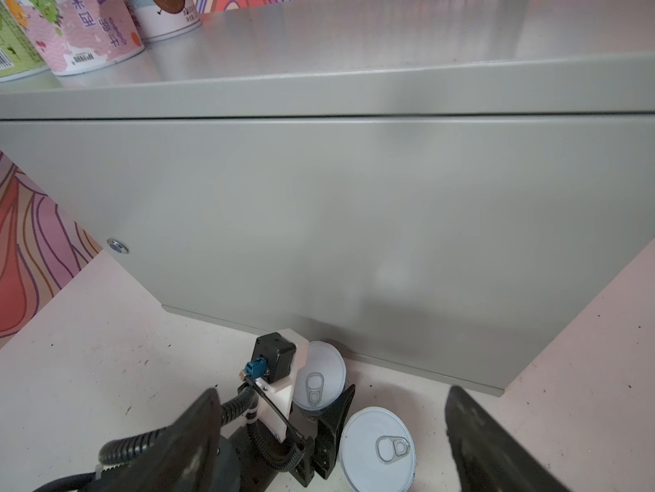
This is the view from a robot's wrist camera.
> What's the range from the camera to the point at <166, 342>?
0.456 meters.
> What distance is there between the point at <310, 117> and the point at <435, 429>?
0.353 meters.
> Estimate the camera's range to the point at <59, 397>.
0.423 meters.
